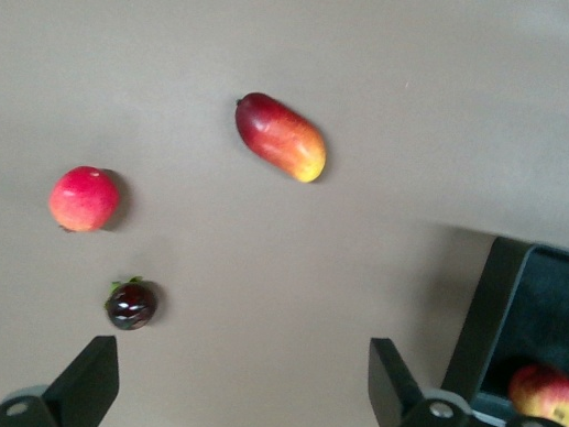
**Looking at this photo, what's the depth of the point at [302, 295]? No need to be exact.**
54cm from the camera.

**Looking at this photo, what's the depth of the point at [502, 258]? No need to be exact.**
46cm from the camera.

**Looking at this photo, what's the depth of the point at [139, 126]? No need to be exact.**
53cm from the camera.

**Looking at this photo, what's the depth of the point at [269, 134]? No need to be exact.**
46cm from the camera.

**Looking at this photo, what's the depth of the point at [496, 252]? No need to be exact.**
48cm from the camera.

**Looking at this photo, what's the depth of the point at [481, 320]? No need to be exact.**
47cm from the camera.

